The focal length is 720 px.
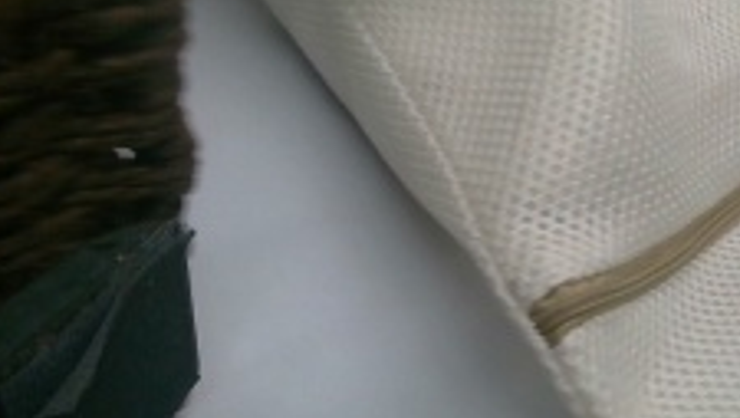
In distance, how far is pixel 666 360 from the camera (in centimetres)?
17.3

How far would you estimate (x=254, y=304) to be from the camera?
21.2cm

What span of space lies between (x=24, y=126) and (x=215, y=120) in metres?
0.168

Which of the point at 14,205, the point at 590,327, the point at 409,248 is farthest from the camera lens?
the point at 409,248

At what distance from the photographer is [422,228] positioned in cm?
24.8

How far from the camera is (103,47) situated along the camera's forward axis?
0.102 metres

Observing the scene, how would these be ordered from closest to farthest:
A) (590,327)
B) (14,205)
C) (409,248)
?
(14,205)
(590,327)
(409,248)

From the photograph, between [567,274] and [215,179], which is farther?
[215,179]

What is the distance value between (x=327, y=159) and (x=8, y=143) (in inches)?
6.56

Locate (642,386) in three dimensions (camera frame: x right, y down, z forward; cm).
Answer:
(6.6, 4.3, 16.7)

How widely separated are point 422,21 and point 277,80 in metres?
0.097

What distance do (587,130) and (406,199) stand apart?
0.084m

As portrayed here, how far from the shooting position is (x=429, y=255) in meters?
0.240

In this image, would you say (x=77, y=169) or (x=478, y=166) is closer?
(x=77, y=169)

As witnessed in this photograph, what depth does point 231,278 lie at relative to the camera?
0.715 ft

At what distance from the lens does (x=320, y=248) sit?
0.762ft

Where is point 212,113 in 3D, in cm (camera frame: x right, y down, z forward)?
(-5.7, -3.5, 27.0)

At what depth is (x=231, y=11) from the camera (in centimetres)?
32.3

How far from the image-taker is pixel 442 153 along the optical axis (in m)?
0.201

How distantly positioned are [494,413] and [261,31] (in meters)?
0.196

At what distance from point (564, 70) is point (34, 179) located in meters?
0.135

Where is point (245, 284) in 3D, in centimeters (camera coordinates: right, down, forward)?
(-3.7, 2.3, 21.7)

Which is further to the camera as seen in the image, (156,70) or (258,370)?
(258,370)
